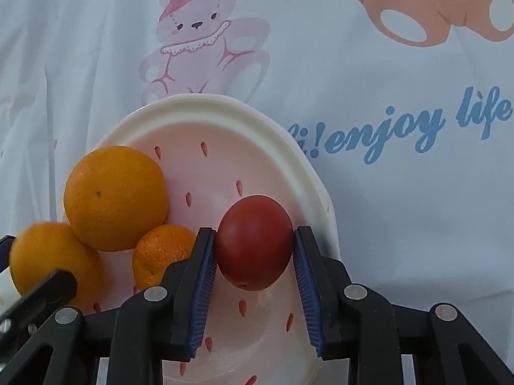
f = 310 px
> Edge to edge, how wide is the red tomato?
2.9 cm
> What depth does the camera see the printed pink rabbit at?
19.7 cm
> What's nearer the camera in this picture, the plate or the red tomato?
the red tomato
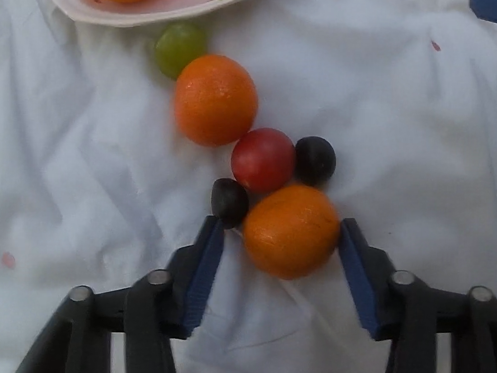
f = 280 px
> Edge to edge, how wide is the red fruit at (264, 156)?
3.0 cm
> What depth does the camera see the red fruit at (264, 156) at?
12.6 cm
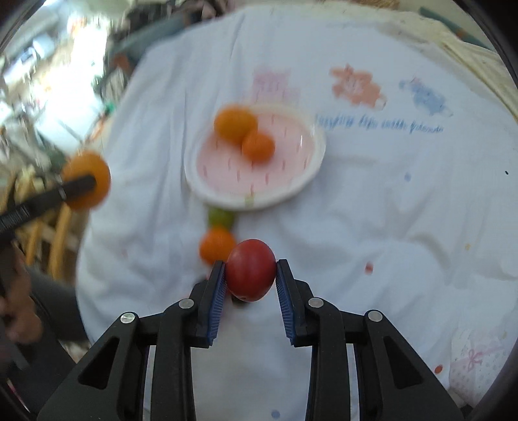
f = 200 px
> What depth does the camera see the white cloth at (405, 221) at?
18.6 cm
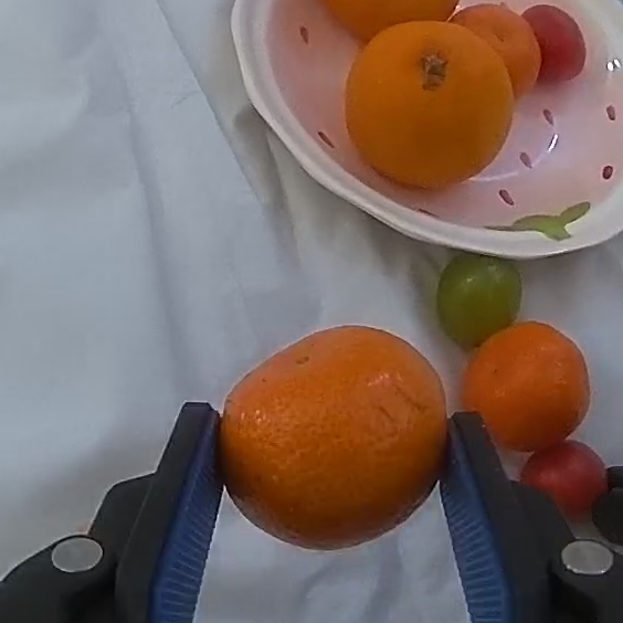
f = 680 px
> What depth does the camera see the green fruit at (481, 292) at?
22.9 cm
